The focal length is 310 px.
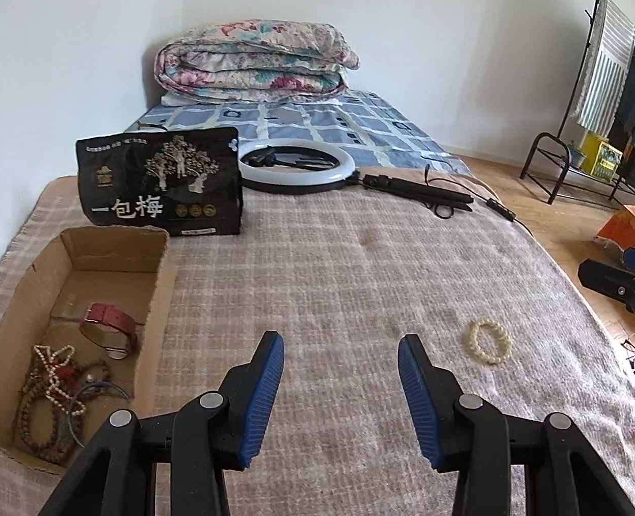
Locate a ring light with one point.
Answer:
[299, 169]

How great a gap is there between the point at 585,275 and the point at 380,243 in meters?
0.306

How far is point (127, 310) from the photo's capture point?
291mm

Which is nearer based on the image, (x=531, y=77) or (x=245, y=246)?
(x=245, y=246)

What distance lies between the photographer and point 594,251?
1184 mm

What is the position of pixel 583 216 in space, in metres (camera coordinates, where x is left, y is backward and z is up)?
(-1.746, -1.504, 0.282)

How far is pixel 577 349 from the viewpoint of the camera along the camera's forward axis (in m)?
0.307

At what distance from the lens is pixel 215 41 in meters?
0.843

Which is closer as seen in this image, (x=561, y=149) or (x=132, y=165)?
(x=132, y=165)

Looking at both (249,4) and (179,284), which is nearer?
(179,284)

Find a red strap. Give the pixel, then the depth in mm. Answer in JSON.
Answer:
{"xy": [107, 318], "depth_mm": 222}

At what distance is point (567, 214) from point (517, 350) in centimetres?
178.4

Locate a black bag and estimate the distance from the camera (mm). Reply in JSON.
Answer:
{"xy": [159, 190], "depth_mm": 364}

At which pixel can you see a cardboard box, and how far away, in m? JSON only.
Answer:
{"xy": [161, 290], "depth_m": 0.270}

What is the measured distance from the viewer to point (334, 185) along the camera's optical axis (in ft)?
1.755

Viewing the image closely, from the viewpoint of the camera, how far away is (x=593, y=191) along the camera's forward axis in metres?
1.905

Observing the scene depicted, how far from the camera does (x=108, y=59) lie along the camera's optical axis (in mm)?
593

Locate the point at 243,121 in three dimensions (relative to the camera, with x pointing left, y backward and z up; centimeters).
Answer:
(22.1, -84.0, 39.7)

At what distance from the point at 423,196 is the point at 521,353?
13.21 inches

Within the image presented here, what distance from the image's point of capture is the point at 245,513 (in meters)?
0.172

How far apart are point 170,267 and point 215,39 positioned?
0.937 metres
